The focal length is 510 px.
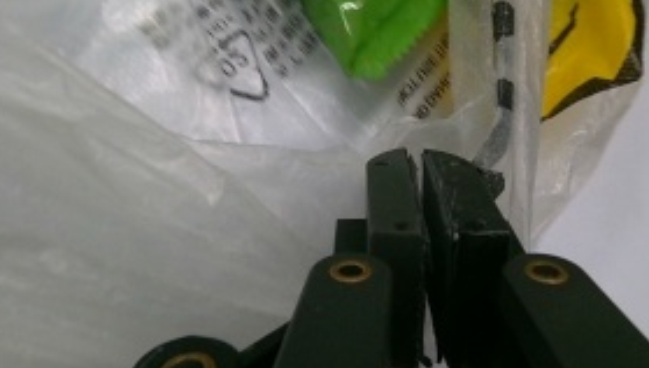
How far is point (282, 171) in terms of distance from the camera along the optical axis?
105 mm

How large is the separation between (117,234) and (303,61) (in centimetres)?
5.3

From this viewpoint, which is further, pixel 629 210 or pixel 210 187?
pixel 629 210

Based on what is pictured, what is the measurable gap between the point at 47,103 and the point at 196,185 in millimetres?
28

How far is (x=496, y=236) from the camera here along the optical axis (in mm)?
73

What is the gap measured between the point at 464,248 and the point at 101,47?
7.6 cm

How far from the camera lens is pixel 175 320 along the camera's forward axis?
91 millimetres

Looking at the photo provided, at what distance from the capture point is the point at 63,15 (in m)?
0.097

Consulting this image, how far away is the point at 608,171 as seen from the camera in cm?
14.7

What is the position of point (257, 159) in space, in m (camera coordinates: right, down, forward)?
(-0.013, -0.005, 0.102)

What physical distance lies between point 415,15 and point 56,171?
0.077m

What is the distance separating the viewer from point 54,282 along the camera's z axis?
8.4cm

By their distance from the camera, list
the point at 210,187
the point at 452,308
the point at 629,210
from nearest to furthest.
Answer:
the point at 452,308 < the point at 210,187 < the point at 629,210

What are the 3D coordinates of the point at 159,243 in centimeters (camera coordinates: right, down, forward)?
(-2.9, 1.1, 9.2)

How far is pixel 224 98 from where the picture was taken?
10.4 centimetres

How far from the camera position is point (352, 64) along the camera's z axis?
10.5 centimetres

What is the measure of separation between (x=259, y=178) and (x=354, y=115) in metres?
0.027

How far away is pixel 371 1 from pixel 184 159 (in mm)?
49

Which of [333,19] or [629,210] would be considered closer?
[333,19]

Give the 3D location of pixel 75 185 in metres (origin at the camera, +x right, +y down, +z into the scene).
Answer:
(-0.042, 0.000, 0.089)

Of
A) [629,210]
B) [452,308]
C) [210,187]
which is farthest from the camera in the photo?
[629,210]

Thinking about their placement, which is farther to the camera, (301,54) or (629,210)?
(629,210)

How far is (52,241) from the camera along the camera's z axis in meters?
0.086
